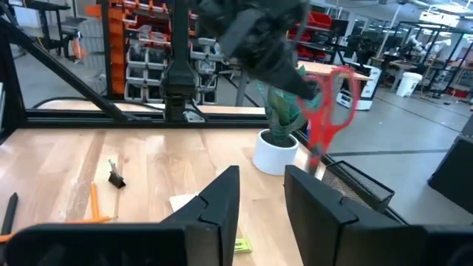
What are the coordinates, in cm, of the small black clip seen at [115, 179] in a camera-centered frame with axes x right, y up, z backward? (-22.2, -8.3, -43.3)
